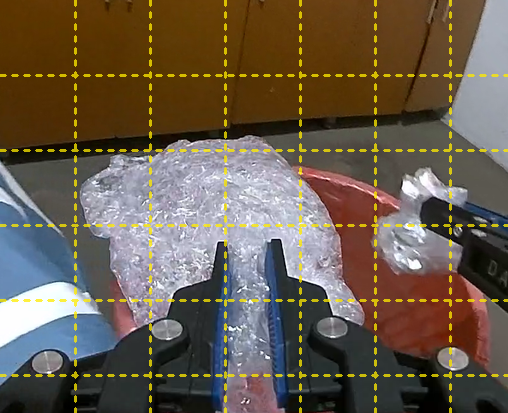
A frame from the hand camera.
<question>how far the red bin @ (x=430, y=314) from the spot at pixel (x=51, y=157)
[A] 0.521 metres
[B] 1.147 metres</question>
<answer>[B]</answer>
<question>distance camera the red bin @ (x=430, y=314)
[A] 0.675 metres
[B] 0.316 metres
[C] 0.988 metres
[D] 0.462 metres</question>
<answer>[B]</answer>
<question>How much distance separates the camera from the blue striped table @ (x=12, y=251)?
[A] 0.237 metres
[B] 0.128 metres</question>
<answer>[A]</answer>
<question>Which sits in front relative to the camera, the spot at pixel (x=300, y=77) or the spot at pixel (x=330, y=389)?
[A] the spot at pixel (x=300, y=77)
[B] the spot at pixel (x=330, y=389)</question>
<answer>[B]</answer>
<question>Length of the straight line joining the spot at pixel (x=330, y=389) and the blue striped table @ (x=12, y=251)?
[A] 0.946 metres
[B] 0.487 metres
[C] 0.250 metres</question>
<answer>[C]</answer>
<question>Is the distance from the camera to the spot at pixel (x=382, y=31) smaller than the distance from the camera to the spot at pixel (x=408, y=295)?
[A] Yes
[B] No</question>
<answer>[B]</answer>
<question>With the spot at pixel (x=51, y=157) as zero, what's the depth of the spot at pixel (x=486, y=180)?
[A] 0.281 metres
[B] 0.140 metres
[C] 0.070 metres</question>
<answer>[A]</answer>
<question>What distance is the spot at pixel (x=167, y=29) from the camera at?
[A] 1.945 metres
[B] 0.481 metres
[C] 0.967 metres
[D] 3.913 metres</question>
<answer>[C]</answer>
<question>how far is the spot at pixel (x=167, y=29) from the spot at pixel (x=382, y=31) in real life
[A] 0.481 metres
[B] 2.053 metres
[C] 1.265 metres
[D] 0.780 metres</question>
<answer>[D]</answer>
